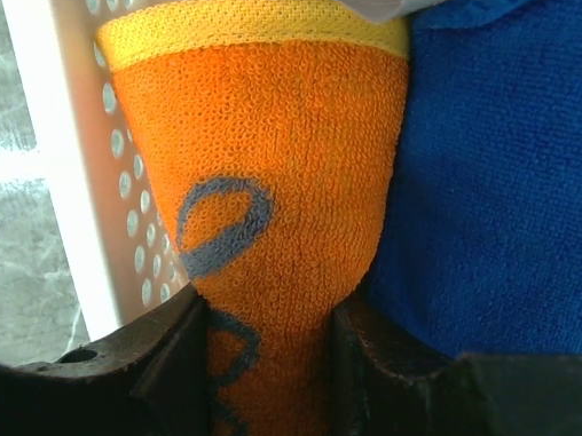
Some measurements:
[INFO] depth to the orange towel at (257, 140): 3.6 inches
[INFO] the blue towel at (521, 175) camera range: 3.5 inches
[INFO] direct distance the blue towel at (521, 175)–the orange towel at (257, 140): 2.1 inches
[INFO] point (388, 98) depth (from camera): 3.8 inches
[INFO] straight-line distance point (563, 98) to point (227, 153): 2.5 inches
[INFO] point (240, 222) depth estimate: 3.8 inches
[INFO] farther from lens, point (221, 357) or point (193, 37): point (221, 357)
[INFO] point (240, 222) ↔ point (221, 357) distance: 1.4 inches
